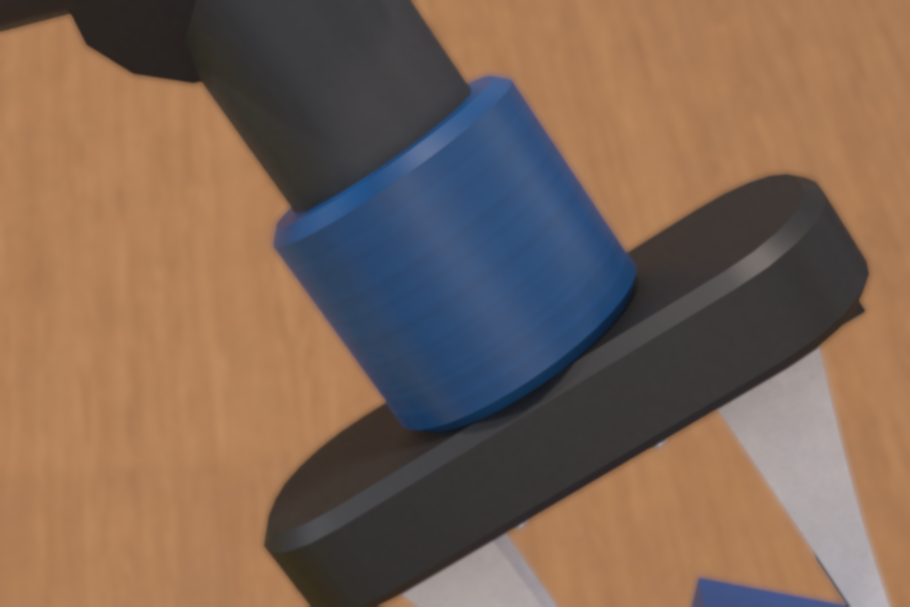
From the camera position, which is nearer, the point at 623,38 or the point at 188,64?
the point at 188,64

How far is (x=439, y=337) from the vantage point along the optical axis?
0.962 ft

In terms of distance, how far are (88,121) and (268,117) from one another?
146.6cm

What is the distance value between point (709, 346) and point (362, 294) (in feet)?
0.23

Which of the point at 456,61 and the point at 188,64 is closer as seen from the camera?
the point at 188,64

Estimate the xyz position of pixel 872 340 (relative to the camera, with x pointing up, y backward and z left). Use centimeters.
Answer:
(-4.1, -165.0, -46.5)

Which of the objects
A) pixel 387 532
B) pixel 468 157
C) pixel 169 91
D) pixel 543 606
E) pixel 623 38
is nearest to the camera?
pixel 468 157

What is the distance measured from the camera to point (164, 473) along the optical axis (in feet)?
4.80

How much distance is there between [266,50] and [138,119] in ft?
4.82

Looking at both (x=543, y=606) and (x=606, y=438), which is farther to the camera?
(x=543, y=606)

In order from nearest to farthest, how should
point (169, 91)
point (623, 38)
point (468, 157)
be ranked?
1. point (468, 157)
2. point (169, 91)
3. point (623, 38)

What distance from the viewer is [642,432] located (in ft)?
0.98

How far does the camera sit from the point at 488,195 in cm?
28.9

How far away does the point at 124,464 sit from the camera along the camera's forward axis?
1.46 metres

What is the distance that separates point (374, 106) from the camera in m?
0.29

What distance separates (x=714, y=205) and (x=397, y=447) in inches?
3.52

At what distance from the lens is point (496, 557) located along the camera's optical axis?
0.33m

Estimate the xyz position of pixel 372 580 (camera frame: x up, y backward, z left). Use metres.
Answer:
(-0.058, -0.311, 0.017)

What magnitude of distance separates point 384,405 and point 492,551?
0.151ft

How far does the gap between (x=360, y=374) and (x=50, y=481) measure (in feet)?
1.08

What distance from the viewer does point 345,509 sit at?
1.013 ft

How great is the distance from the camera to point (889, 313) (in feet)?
5.49

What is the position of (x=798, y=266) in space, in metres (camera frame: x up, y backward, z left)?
(0.007, -0.289, -0.067)
